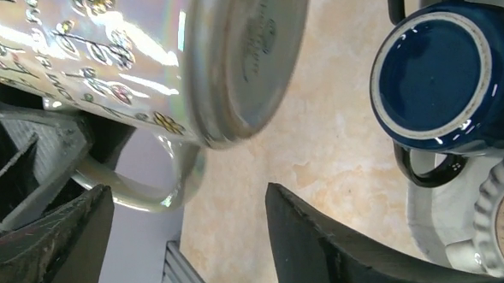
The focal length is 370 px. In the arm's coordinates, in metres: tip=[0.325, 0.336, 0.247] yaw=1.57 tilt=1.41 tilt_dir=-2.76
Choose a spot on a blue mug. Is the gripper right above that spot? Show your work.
Blue mug: pixel (466, 74)
Where the gripper would land: (189, 190)
Offset right in the picture ~ 0.041 m
Offset up in the picture ~ 0.060 m
Picture right, in the arm's axes = (cos(yaw), sin(yaw)) = (cos(1.57), sin(1.57)) = (0.001, 1.000)
Picture up, in the arm's axes = (-sin(yaw), cos(yaw)) = (-1.000, 0.001)
Move = offset right * picture right + offset up * picture up = 0.041 * (0.001, 1.000) + 0.060 * (-1.000, 0.001) = (-0.060, 0.041) m
Goal = tip + move = (0.325, 0.336) + (-0.060, 0.041) = (0.265, 0.377) m
Distance to move = sqrt((-0.060)**2 + 0.041**2) = 0.073 m
Lined up (within 0.02 m)? 0.073 >= 0.02, so no
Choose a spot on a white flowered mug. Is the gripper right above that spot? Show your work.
White flowered mug: pixel (139, 25)
Where the gripper would land: (189, 190)
Offset right in the picture ~ 0.056 m (measured parallel to the ground, though from here the point appears left of the landing spot)
Offset up in the picture ~ 0.032 m
Picture right, in the arm's axes = (cos(yaw), sin(yaw)) = (cos(1.57), sin(1.57)) = (0.001, 1.000)
Picture up, in the arm's axes = (-sin(yaw), cos(yaw)) = (-1.000, 0.001)
Move = offset right * picture right + offset up * picture up = 0.056 * (0.001, 1.000) + 0.032 * (-1.000, 0.001) = (-0.032, 0.056) m
Goal = tip + move = (0.325, 0.336) + (-0.032, 0.056) = (0.293, 0.392) m
Distance to move = sqrt((-0.032)**2 + 0.056**2) = 0.064 m
Lined up (within 0.02 m)? 0.064 >= 0.02, so no
